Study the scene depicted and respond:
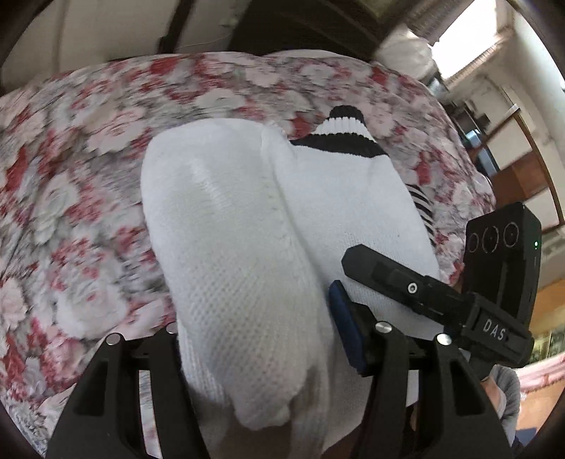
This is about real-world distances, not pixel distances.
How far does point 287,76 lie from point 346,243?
56.3cm

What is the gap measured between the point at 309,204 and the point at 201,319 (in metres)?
0.087

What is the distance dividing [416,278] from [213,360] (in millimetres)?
104

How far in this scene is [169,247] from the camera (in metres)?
0.084

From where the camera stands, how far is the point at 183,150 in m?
0.107

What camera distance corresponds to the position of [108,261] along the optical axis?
20.0 cm

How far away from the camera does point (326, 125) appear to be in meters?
0.173

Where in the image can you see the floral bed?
(71, 176)

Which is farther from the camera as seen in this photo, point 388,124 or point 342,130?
point 388,124

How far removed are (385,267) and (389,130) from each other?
514 mm

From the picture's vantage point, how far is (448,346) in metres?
0.059

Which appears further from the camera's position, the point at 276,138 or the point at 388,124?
the point at 388,124

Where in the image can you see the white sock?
(247, 247)

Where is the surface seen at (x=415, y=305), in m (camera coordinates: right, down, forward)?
(0.076, 0.039, 0.102)

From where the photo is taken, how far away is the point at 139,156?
25.6cm

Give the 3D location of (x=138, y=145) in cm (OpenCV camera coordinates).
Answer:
(-21.8, -14.0, 25.9)

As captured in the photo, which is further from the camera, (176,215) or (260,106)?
(260,106)

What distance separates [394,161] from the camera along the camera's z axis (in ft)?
1.568

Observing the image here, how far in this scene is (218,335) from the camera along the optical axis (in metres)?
0.070
